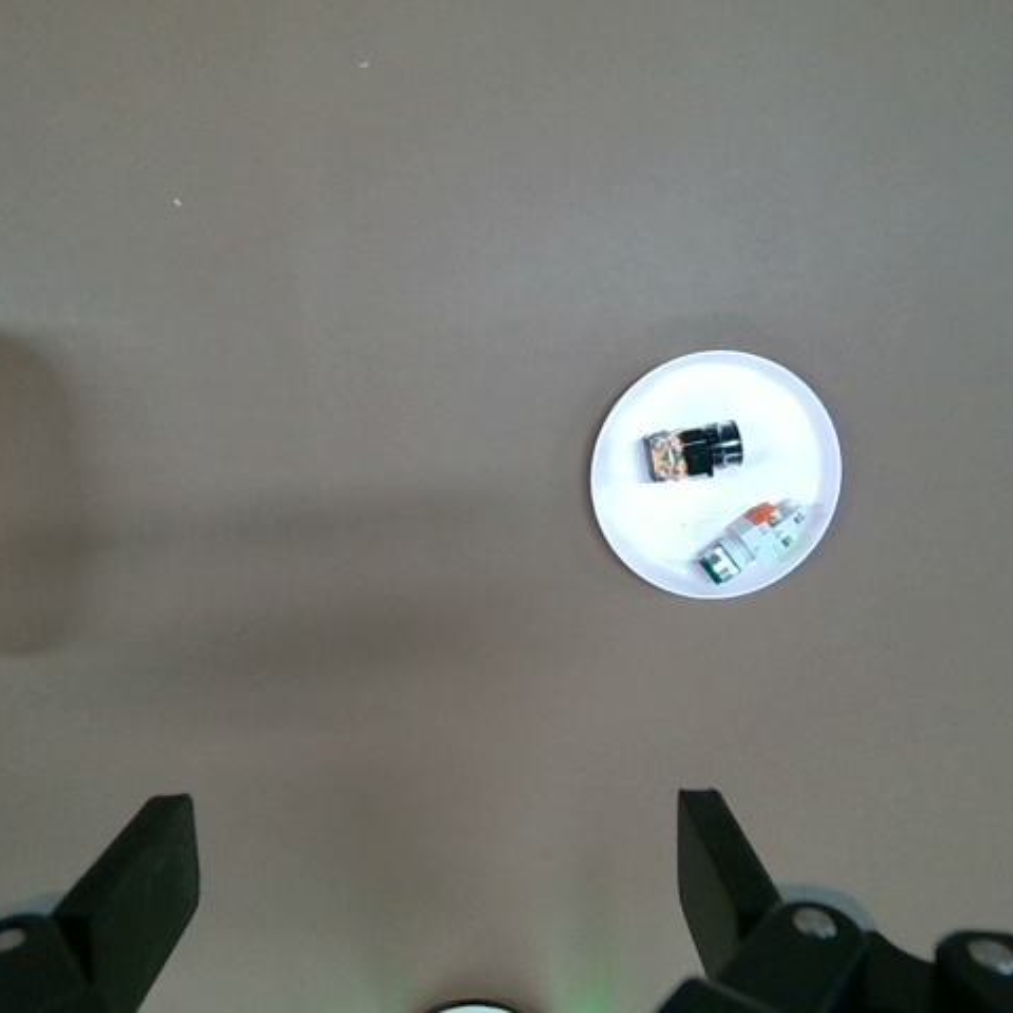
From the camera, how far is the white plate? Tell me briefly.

Maybe 0.624m.

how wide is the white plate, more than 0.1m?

Yes

